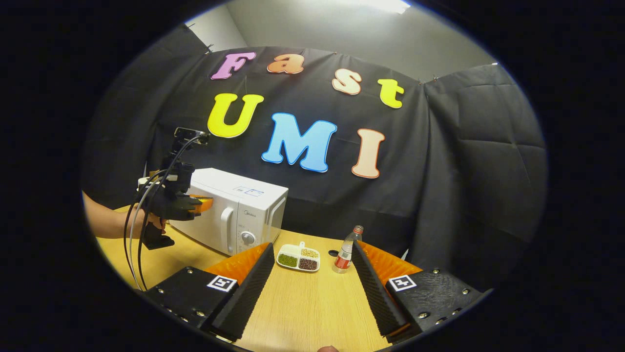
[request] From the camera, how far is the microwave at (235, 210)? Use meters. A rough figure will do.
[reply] 0.37 meters
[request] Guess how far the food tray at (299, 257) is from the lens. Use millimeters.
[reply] 490 millimeters
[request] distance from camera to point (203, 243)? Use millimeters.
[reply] 401 millimeters
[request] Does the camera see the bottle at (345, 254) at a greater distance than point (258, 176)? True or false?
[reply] False
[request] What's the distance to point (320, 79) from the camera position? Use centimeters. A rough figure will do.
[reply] 76 centimeters
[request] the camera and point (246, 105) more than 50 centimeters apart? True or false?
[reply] True
